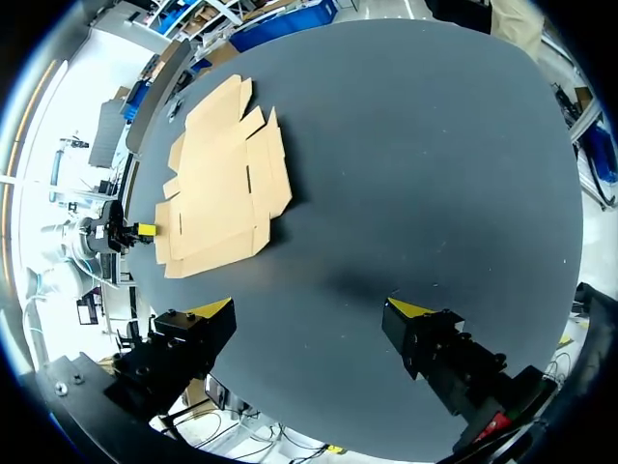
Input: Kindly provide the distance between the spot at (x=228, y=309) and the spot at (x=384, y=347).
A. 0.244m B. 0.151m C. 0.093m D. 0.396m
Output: B.
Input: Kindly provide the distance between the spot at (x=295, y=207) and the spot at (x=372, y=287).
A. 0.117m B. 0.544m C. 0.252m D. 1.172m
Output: A.
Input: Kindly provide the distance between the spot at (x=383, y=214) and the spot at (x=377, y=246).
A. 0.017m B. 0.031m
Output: B.
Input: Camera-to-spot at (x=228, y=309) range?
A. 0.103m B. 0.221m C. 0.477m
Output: A.
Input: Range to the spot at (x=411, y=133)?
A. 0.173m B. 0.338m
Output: A.
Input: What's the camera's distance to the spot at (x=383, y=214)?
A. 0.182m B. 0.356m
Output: A.
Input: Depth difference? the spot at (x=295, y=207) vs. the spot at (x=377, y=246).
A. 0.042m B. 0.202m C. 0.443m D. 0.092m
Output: A.
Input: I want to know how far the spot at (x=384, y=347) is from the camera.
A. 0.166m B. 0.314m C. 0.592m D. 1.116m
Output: A.
